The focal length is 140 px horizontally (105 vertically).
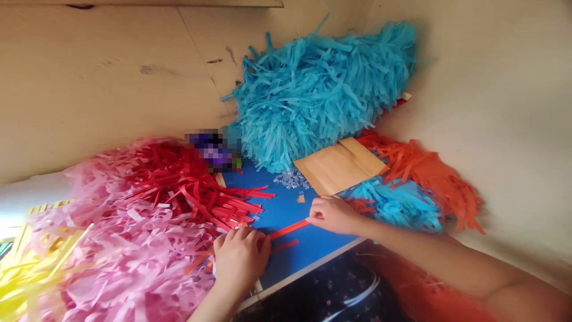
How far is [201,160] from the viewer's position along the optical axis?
44.1cm

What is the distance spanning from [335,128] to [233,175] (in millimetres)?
358

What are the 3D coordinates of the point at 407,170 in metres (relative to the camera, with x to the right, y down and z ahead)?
(0.338, 0.035, 0.406)

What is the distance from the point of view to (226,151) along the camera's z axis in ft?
1.440

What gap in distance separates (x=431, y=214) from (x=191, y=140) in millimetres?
703

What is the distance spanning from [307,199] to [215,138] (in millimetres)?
367

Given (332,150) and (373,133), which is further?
(373,133)

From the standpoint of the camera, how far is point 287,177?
16.65 inches

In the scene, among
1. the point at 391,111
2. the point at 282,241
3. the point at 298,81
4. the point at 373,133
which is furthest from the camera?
the point at 373,133

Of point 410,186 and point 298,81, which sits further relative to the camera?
point 410,186

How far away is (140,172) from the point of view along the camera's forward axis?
1.277ft

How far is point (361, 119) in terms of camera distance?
0.377m

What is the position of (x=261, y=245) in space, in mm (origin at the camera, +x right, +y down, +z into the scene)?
(-57, 227, 285)

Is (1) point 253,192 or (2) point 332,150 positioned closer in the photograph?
(1) point 253,192

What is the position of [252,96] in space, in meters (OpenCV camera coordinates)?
(-0.109, -0.252, 0.412)

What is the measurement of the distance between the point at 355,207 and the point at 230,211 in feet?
0.995

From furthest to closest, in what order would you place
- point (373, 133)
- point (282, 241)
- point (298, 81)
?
point (373, 133) > point (298, 81) > point (282, 241)

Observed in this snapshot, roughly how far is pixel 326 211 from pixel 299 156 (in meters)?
0.223

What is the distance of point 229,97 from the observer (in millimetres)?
435

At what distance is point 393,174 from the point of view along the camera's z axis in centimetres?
41.0

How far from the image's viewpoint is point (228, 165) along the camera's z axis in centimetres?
43.9

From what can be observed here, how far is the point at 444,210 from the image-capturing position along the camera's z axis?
13.72 inches

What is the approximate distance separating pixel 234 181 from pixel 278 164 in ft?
0.487
